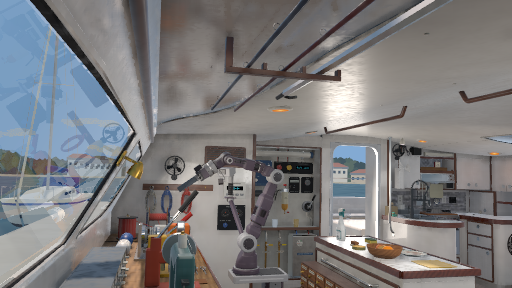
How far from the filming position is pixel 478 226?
5.509 meters

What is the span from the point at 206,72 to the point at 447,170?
5.510 meters

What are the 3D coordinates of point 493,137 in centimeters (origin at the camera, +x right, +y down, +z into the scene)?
(264.4, -7.2, 444.8)

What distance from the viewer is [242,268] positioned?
71.75 inches

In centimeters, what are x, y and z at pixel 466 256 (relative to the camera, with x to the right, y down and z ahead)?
(301.7, 161.3, 572.7)

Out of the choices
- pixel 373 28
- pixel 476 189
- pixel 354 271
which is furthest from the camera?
pixel 476 189

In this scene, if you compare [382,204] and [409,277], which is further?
[382,204]

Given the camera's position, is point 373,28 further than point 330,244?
No

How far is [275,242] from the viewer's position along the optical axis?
5318mm

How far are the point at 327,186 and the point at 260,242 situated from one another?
3.796ft

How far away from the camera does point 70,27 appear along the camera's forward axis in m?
0.461

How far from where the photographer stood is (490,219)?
529.8 centimetres

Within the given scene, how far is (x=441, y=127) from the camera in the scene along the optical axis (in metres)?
4.278

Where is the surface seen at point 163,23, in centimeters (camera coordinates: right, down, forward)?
(-23.1, -30.1, 99.7)

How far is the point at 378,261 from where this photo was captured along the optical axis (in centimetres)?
257.4

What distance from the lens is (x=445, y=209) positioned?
244.77 inches

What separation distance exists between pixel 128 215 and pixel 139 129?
1.591 metres

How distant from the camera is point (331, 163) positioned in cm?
535.9

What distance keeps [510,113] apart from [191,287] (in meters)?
3.158

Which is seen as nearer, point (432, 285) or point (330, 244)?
point (432, 285)

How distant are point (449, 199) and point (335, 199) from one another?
2380 millimetres

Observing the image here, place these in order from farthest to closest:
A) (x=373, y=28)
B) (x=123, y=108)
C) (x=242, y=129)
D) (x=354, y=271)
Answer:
(x=242, y=129) > (x=354, y=271) > (x=123, y=108) > (x=373, y=28)

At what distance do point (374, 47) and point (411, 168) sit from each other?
491.9 centimetres
